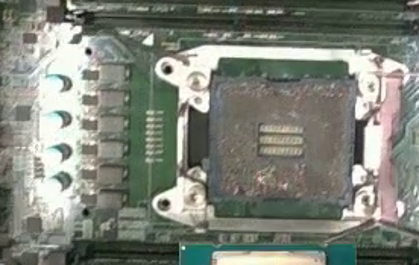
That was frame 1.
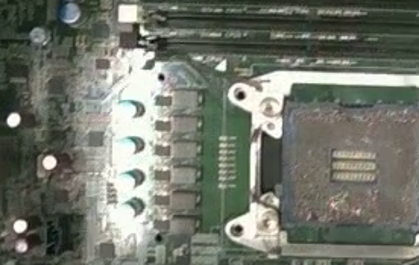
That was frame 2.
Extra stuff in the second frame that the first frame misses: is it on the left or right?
Left.

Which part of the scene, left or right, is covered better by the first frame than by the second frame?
Right.

